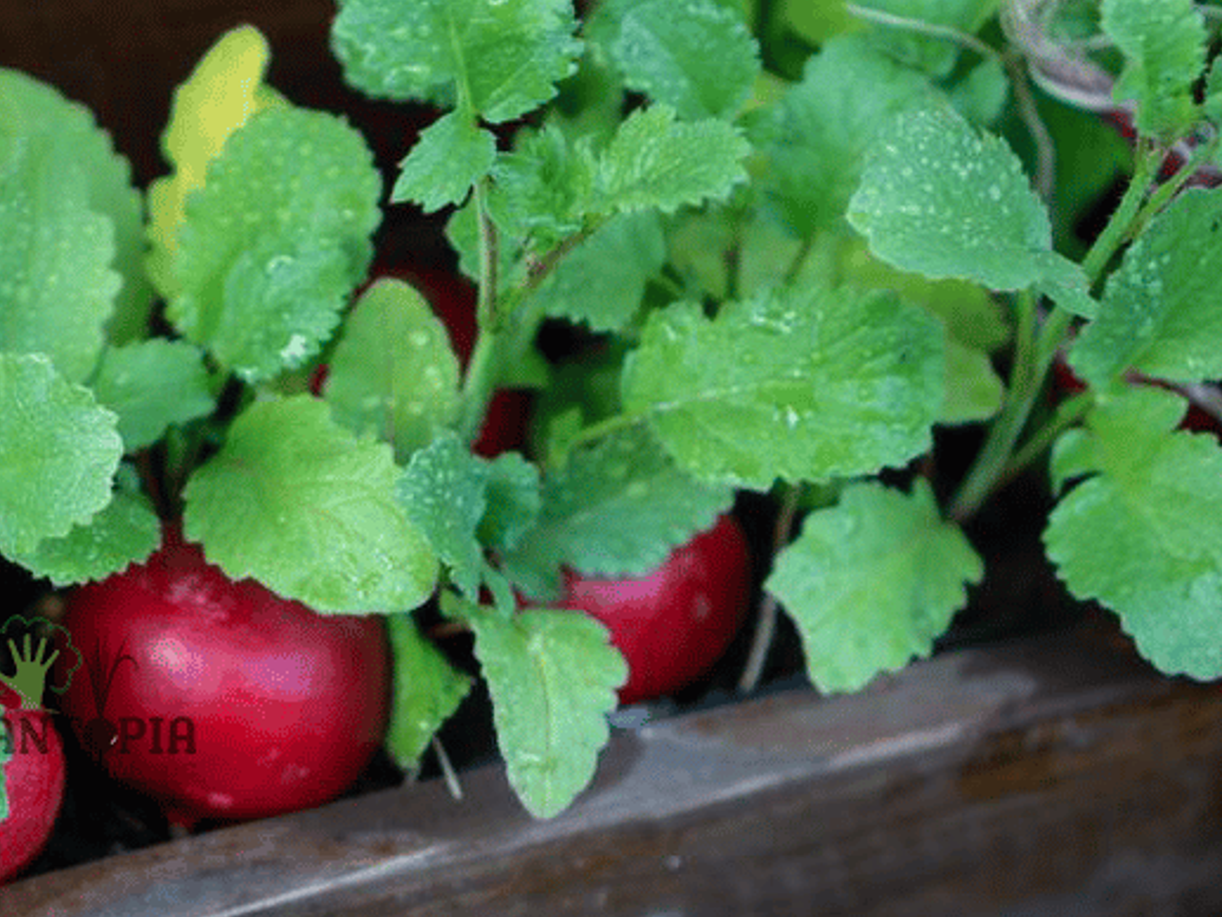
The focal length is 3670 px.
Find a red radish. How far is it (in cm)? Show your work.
Location: (223, 688)
Edge pixels: (67, 634), (381, 740)
Apparent span = √((381 - 67)² + (740 - 634)²) = 331 px
Real span ≈ 3.3 cm
Distance from the camera = focal length · real span / apparent span = 3670 · 3.3 / 331 = 36.6 cm
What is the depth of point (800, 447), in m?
0.358
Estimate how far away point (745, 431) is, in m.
0.361
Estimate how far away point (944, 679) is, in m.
0.390
